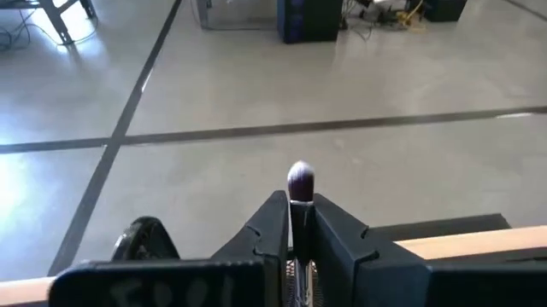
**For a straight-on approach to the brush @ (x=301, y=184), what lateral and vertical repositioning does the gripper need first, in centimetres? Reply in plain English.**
The horizontal and vertical correction to target the brush @ (x=301, y=184) is 0.1 cm to the left and 1.4 cm up.

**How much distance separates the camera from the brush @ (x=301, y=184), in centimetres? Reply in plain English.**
The photo places the brush @ (x=301, y=184) at a depth of 9.5 cm.

